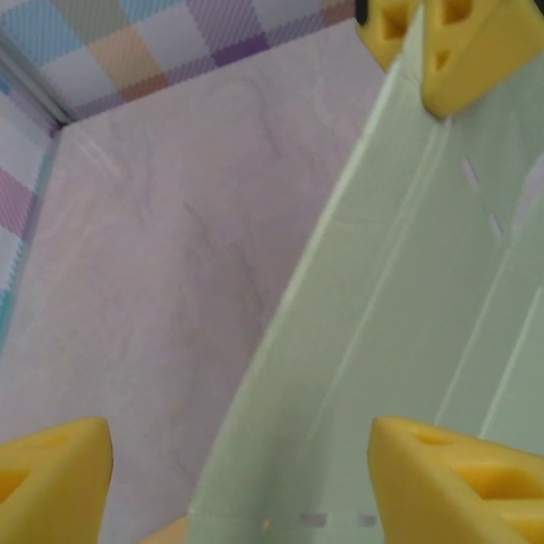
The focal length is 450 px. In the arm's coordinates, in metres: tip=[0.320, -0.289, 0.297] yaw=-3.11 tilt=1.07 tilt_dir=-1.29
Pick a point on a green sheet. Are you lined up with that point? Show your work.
Green sheet: pixel (417, 312)
Spot straight below the gripper: (313, 474)
Gap right in the picture: about 0.040 m
Gap up in the picture: about 0.055 m
Picture right, in the arm's axes = (cos(yaw), sin(yaw)) = (cos(-3.11), sin(-3.11)) = (-1.000, -0.032)
Picture up, in the arm's axes = (-sin(yaw), cos(yaw)) = (0.032, -1.000)
Move = gap right * picture right + gap up * picture up = 0.040 * (-1.000, -0.032) + 0.055 * (0.032, -1.000) = (-0.038, -0.056) m
New position = tip + move = (0.320, -0.289) + (-0.038, -0.056) = (0.282, -0.345) m
Distance to move = sqrt((-0.038)^2 + (-0.056)^2) = 0.068 m
Lined up (within 0.02 m)? 0.068 >= 0.02, so no
